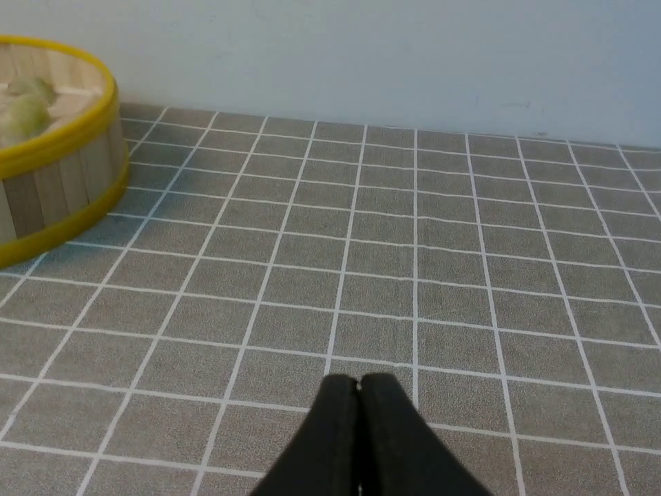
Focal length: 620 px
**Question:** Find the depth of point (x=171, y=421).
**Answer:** 0.298 m

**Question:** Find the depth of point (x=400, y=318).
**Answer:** 0.368 m

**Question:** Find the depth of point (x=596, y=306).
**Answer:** 0.386 m

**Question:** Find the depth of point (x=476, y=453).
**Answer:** 0.290 m

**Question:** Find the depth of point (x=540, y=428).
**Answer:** 0.303 m

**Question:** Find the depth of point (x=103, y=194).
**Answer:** 0.436 m

